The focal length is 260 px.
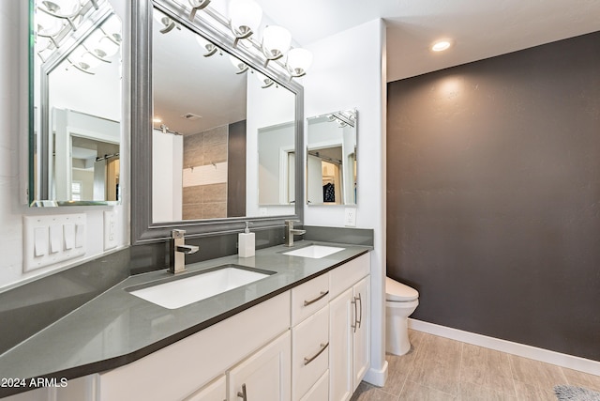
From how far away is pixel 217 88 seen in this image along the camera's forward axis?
58.6 inches

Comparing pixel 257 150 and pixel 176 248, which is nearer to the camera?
pixel 176 248

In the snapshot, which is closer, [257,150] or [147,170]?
[147,170]

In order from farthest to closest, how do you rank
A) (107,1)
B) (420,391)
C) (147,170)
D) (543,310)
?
(543,310), (420,391), (147,170), (107,1)

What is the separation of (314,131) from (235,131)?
713 millimetres

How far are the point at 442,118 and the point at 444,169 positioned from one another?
0.47 metres

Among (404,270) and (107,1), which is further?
(404,270)

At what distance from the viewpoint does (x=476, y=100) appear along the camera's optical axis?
2234mm

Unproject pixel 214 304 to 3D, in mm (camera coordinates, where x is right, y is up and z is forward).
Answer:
(-248, -301, 745)

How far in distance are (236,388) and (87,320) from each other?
43 centimetres

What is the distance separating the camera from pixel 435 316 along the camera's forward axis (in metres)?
2.36

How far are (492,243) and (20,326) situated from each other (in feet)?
8.91

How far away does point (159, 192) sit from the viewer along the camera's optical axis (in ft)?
3.78

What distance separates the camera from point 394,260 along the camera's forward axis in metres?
2.57

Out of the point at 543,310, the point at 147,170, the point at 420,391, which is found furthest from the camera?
the point at 543,310

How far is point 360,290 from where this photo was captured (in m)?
1.59

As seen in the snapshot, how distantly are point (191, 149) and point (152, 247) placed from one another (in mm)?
520

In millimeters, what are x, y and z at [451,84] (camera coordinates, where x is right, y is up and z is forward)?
(1381, 1052, 2346)

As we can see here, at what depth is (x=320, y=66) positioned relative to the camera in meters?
2.03

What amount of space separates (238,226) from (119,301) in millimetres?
794

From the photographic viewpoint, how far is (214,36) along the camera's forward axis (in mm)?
1396

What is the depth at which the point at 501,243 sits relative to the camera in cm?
212

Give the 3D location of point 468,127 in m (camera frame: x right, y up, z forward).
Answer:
(1.47, 0.64, 2.25)
